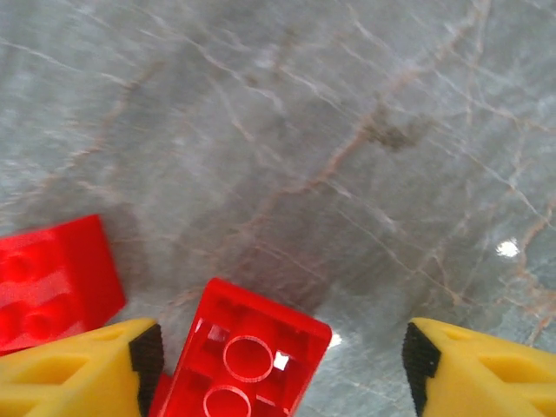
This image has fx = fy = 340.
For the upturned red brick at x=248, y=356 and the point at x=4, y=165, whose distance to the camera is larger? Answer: the point at x=4, y=165
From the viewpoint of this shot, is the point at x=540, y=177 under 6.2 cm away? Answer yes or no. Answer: no
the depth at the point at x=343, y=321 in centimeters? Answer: 10.2 cm
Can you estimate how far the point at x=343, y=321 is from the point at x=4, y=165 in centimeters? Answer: 11.6 cm
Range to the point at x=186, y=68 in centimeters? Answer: 9.4 cm
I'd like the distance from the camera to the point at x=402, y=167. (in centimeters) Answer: 9.2 cm
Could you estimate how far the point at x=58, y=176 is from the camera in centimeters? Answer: 10.5 cm
